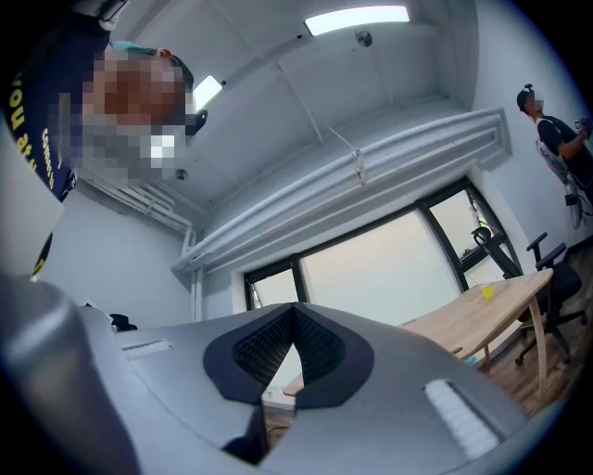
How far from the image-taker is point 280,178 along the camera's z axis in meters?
1.964

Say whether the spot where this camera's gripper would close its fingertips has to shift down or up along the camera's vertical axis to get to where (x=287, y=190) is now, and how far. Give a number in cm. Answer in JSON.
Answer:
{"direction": "up", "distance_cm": 43.5}

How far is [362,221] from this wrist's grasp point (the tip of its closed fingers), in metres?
1.549

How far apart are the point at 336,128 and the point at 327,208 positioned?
4.538 feet

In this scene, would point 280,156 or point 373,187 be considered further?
point 280,156

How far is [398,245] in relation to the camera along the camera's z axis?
1.347m

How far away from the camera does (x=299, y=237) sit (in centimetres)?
158.2

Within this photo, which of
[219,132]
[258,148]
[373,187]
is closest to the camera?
[373,187]

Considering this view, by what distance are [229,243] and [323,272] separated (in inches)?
47.76

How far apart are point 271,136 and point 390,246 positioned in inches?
83.80

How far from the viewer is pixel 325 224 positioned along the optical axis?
149.3cm

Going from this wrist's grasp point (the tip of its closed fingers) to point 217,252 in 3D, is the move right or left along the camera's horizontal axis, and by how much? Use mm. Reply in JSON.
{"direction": "left", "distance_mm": 1065}

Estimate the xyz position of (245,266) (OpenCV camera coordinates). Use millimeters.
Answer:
(-714, 438, 1859)

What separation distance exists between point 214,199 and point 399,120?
339.4 cm

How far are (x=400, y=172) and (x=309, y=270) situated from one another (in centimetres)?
155.6

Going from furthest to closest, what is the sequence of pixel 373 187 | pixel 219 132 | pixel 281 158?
pixel 281 158
pixel 219 132
pixel 373 187

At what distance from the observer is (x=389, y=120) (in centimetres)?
145.9

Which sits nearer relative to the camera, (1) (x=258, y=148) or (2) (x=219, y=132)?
(2) (x=219, y=132)

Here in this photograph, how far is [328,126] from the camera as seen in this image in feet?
5.774

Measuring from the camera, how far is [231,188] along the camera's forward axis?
2367mm

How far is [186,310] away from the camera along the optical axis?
1823 mm

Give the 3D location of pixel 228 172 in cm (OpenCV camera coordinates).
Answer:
(-113.7, -105.2, 209.5)

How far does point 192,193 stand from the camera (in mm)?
2218

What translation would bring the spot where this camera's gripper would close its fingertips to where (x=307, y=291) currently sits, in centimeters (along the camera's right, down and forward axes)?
(13.5, 63.0, 151.5)

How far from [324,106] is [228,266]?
270.1 cm

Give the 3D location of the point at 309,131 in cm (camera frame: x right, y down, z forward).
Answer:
(19.8, -154.0, 180.2)

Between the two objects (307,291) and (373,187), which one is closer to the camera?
(373,187)
